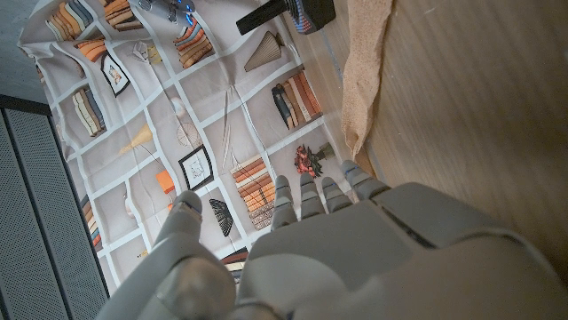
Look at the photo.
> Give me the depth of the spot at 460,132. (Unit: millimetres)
Around 122 mm.
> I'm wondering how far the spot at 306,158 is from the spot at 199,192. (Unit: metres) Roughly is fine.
Approximately 0.34 m.
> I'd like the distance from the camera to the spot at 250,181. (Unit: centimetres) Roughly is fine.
59 cm or so.
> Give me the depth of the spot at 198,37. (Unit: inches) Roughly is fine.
Approximately 25 in.
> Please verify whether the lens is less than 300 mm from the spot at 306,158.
No.
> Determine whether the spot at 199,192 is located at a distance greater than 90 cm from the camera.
No.
